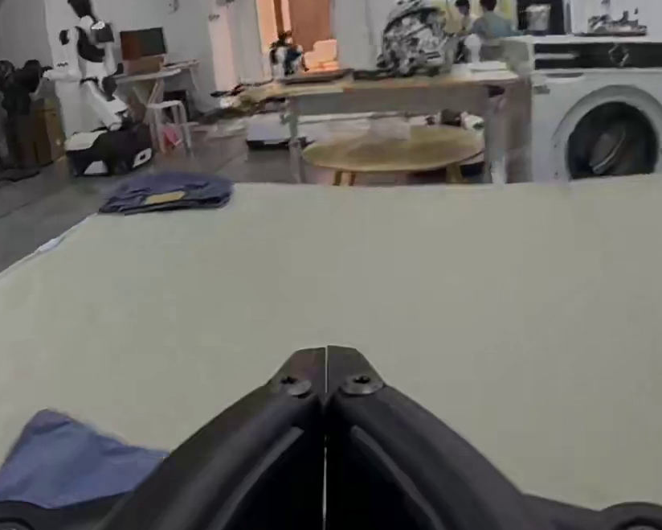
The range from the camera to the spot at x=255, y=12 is 5711 mm.
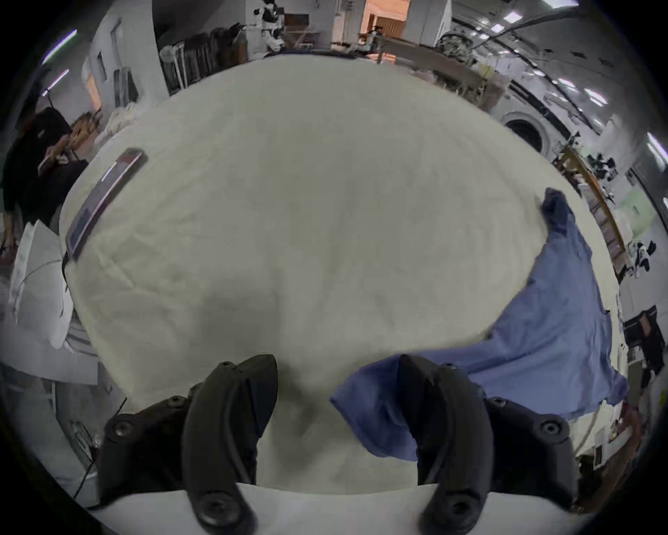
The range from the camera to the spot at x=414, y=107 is 277 mm.
